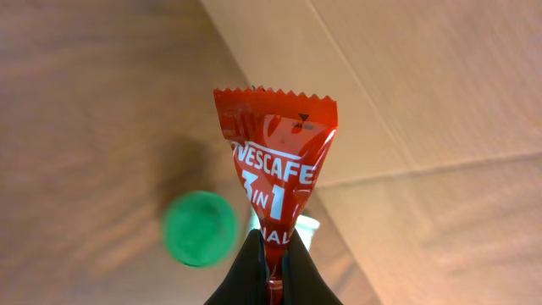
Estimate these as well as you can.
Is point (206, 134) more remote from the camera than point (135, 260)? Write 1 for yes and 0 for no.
1

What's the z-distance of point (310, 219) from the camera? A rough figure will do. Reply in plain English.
The z-distance from the camera to point (310, 219) is 356 millimeters.

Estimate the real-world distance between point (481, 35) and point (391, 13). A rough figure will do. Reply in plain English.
The Euclidean distance from point (481, 35) to point (391, 13) measures 59 millimeters.

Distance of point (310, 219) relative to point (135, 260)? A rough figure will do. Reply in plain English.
A string stretched from point (135, 260) to point (310, 219) would measure 208 millimeters.

